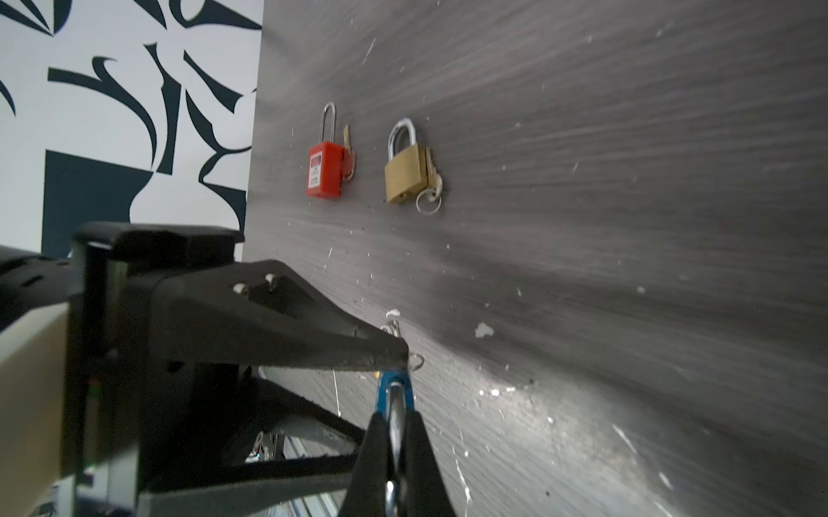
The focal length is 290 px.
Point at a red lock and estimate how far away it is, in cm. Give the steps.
Location: (326, 173)
Endpoints: (327, 198), (335, 118)
Size in pixels = sqrt((335 - 327)^2 + (198 - 118)^2) = 80 px
Actual size ≈ 7.7 cm
Distance from the camera = focal length * actual size / size in pixels = 290 * 7.7 / 80 = 27.9 cm
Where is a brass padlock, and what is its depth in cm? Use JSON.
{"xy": [406, 167], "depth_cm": 19.3}
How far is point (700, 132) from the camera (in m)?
0.094
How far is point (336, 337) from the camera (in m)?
0.100
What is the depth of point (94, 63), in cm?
49.3
